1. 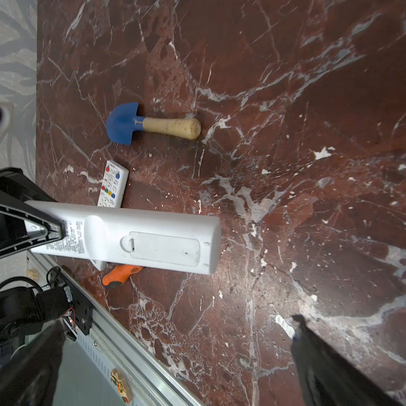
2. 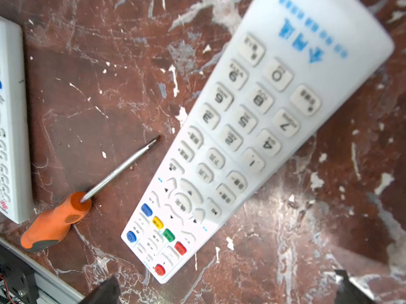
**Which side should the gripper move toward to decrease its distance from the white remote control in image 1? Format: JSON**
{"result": "left"}

